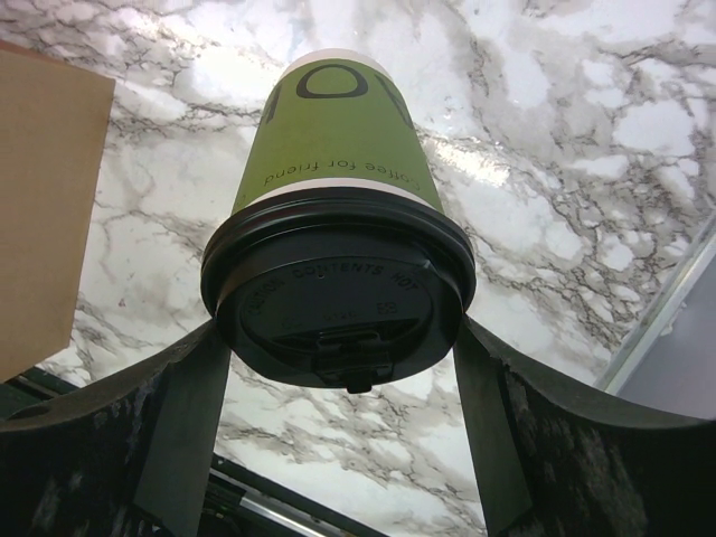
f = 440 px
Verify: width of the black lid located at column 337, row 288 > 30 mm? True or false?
True
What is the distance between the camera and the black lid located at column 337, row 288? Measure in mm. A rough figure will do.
Approx. 117 mm
